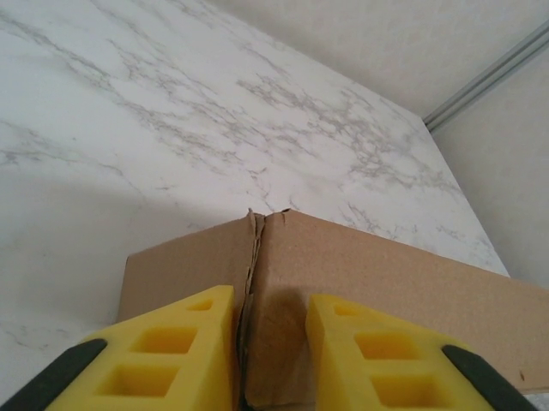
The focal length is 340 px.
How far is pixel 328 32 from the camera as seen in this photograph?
0.616 m

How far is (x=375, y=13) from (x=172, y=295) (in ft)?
2.087

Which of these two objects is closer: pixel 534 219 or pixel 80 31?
pixel 80 31

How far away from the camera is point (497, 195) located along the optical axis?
2.388 feet

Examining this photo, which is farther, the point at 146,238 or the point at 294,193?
the point at 294,193

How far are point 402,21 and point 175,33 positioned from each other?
1.436 feet

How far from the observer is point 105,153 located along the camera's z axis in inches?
10.64

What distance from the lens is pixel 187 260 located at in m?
0.139

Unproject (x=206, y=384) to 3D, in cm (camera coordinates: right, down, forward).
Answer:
(-1.2, 3.2, 5.9)

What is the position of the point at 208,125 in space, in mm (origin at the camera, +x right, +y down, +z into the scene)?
(-69, -85, 361)

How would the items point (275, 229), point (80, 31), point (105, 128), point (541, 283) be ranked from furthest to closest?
point (541, 283) → point (80, 31) → point (105, 128) → point (275, 229)

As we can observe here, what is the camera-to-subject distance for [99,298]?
212 mm

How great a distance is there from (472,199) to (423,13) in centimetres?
41.8

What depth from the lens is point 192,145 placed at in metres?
0.330

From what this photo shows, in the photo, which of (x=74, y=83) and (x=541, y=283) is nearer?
(x=74, y=83)

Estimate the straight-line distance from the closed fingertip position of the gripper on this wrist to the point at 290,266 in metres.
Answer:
0.012

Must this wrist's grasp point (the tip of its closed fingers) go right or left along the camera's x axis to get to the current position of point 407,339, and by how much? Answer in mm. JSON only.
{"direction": "right", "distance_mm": 26}

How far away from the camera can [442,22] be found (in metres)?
0.638

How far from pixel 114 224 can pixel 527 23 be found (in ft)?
2.802

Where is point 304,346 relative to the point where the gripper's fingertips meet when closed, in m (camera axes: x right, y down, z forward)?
(0.008, 0.010, -0.003)

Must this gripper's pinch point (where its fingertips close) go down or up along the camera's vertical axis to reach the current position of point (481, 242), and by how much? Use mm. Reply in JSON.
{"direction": "down", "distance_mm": 44}

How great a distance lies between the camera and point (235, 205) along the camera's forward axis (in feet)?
1.057

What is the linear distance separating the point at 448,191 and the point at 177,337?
70.9 centimetres

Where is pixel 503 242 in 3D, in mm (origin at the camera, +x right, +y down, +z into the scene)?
(488, 82, 703)

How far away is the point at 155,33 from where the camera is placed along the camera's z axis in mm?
391

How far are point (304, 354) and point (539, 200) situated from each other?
0.780 m

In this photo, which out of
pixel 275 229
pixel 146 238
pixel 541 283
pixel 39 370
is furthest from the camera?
pixel 541 283
